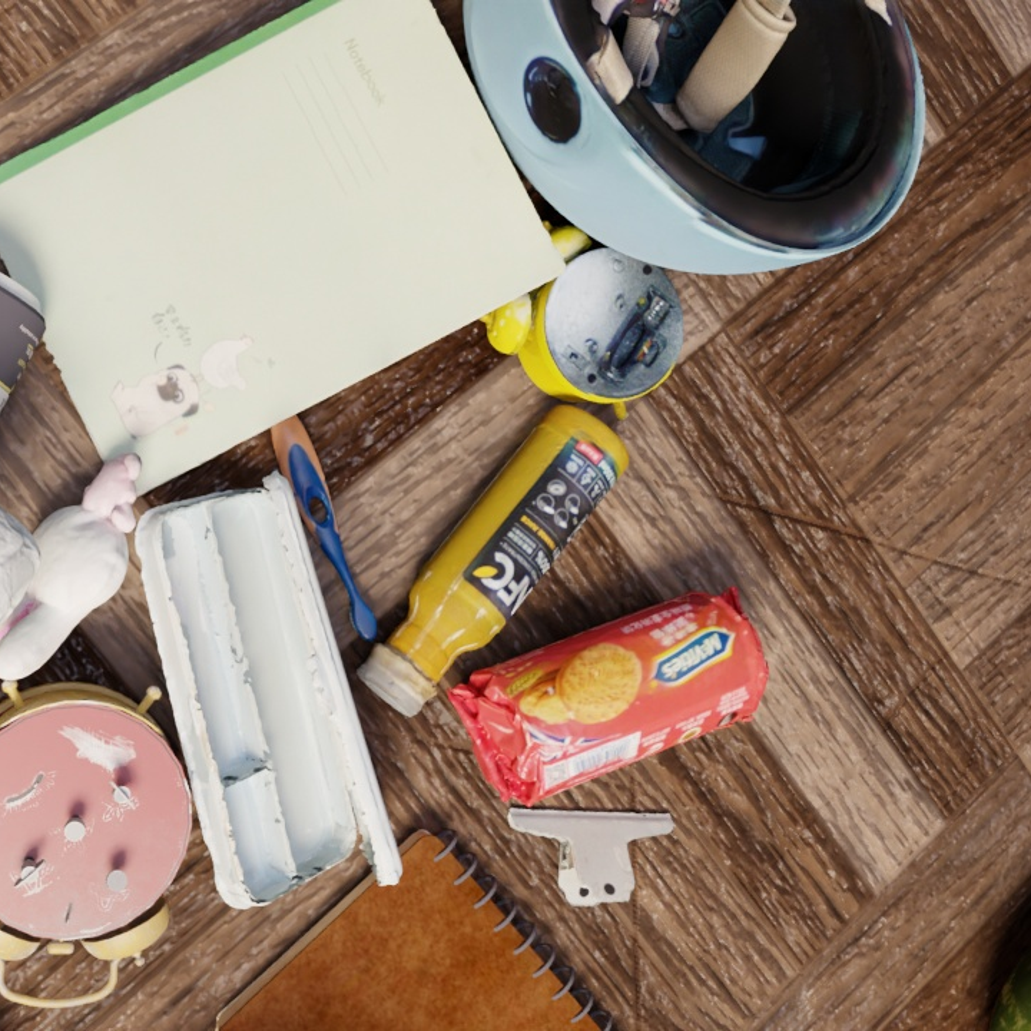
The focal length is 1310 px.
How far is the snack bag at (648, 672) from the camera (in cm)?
71.7
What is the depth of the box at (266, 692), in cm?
64.7
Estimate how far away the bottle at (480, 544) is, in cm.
70.8
